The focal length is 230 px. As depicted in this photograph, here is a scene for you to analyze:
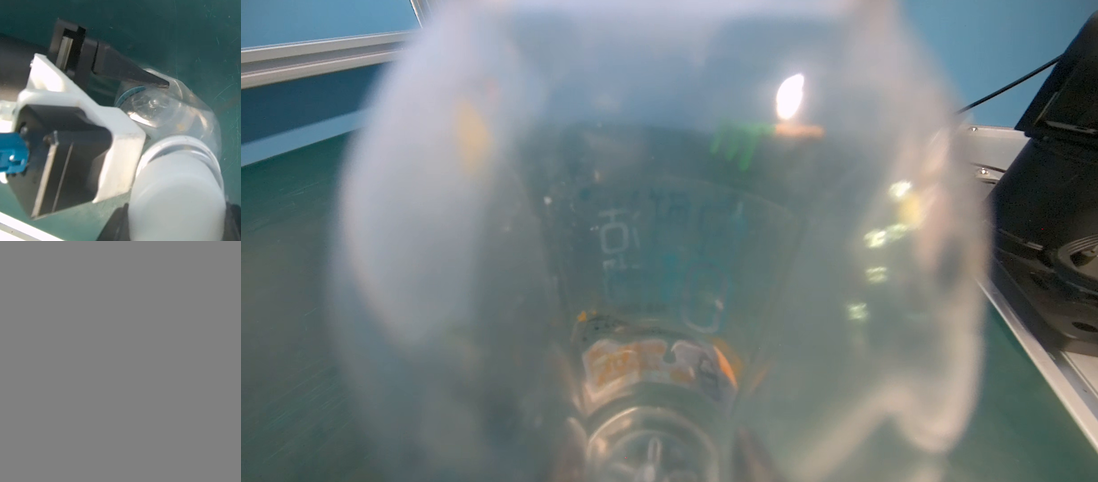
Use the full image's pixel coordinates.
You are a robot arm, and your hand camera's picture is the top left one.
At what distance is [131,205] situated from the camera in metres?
0.09

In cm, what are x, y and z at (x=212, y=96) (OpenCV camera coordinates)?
(10.7, -2.6, 25.3)

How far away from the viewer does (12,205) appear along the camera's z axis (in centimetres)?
29.0

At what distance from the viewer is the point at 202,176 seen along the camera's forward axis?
87 mm

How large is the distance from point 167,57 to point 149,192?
0.18 metres

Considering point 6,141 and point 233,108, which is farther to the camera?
point 233,108

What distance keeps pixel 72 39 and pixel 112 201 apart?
18.8 centimetres

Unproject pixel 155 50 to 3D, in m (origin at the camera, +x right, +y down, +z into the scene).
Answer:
(0.039, -0.071, 0.242)

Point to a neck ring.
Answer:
(181,147)

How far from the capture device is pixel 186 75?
0.25 m

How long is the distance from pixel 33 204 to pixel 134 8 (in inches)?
7.71

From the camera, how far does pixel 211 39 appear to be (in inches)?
9.30

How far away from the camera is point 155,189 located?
0.289ft

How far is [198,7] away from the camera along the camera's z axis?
228 millimetres

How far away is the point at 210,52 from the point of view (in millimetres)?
240

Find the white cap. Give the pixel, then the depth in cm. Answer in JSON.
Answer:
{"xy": [178, 231], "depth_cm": 9.0}

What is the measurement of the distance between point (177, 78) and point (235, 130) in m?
0.10

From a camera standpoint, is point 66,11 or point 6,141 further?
point 66,11
